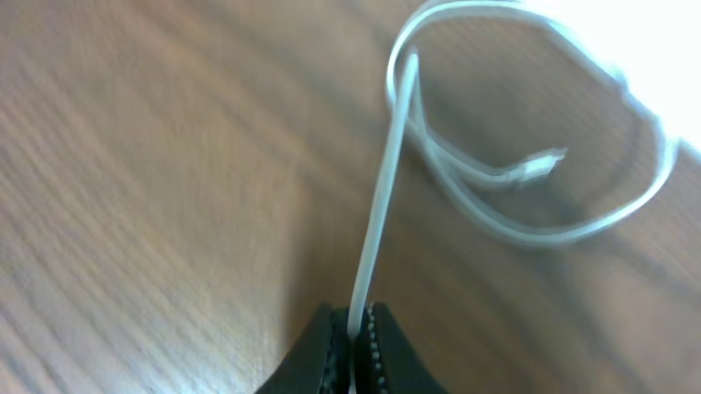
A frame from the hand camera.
please estimate depth for the surface at (134, 203)
Options: 0.281 metres | 0.537 metres | 0.147 metres
=> 0.147 metres
i need the depth for the surface at (35, 80)
Options: 0.094 metres | 0.156 metres
=> 0.156 metres
So how far away from us is the surface at (560, 278) in this picture?
Options: 0.164 metres | 0.268 metres
=> 0.164 metres
